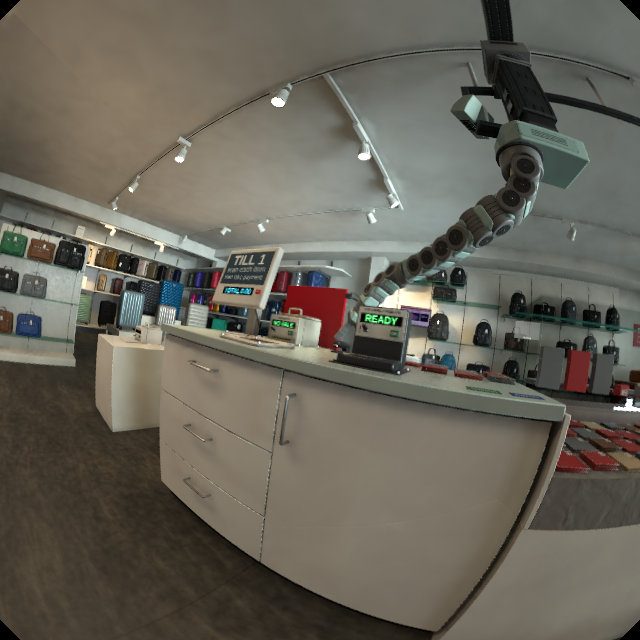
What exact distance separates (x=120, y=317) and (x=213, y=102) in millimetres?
3505

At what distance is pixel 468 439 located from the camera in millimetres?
464

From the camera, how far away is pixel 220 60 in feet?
3.752

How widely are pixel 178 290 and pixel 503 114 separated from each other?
18.614 ft

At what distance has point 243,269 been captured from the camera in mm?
1269

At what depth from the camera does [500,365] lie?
367.3cm

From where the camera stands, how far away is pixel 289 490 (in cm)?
65.5

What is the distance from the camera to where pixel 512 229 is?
9.209 feet

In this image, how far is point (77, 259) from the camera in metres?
2.345

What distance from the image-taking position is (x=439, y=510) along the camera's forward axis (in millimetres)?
459

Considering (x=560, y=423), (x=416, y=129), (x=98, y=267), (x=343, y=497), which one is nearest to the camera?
(x=560, y=423)

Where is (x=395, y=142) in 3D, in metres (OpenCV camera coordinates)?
(0.682, -1.603, 1.946)

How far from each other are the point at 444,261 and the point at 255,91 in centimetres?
200.7

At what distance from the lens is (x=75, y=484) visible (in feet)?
2.425

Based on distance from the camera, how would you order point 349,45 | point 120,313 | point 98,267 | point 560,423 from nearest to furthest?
point 560,423 → point 349,45 → point 120,313 → point 98,267

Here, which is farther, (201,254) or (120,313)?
(201,254)

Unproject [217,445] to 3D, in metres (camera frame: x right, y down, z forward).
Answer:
(-0.362, 0.443, 0.813)

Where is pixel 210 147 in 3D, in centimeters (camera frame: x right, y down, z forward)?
(-119.9, -188.9, 229.2)

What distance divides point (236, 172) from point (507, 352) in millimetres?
4884

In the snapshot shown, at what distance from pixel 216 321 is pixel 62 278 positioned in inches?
158.47

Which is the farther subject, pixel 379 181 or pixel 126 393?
pixel 379 181

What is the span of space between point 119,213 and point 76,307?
2.794 metres

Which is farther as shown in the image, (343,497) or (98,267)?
(98,267)
